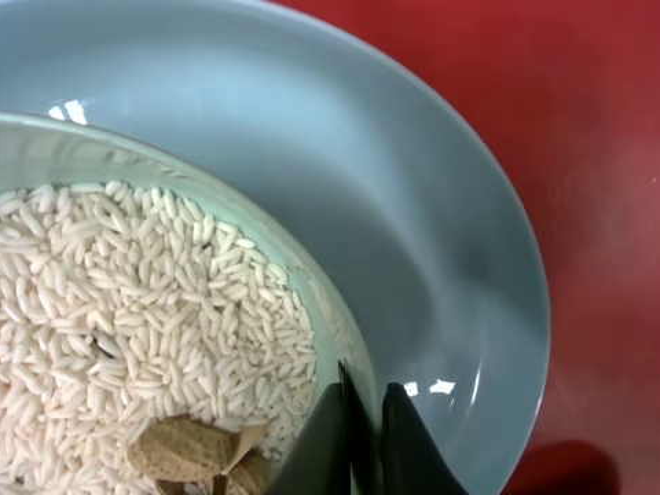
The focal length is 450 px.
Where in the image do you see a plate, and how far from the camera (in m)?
column 465, row 275, 0.12 metres
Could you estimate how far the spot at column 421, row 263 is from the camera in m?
0.12
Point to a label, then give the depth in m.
not in this picture
